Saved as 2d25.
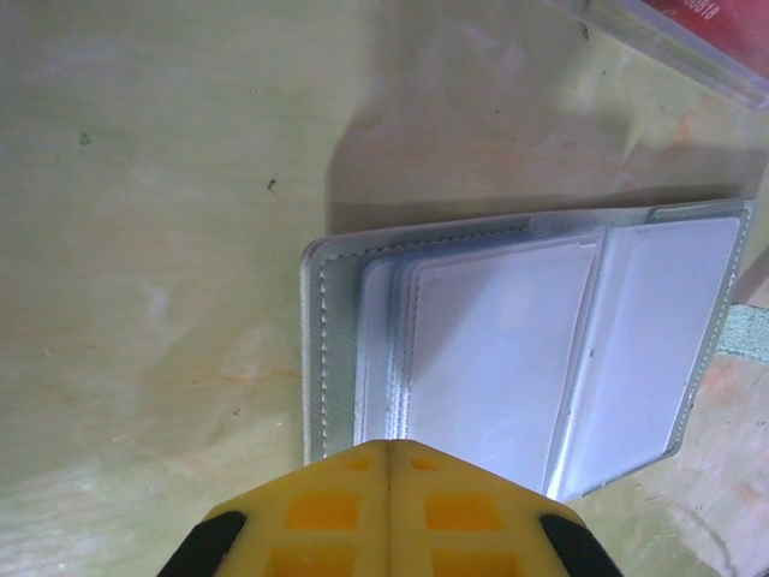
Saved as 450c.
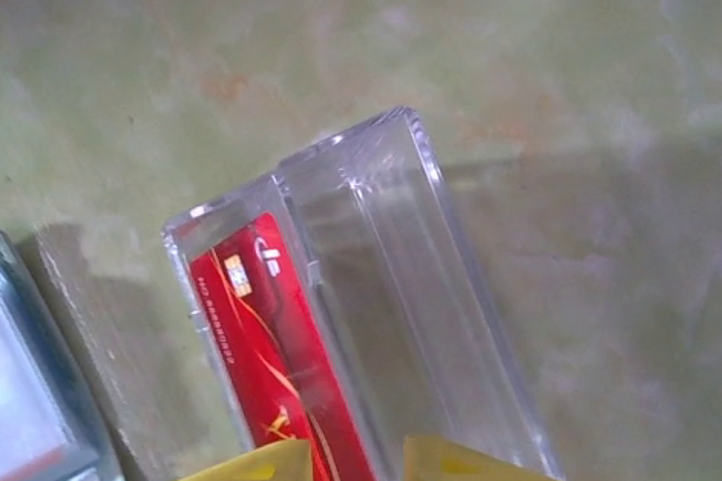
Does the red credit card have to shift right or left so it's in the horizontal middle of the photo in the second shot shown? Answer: Right.
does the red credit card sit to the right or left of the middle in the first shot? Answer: Right.
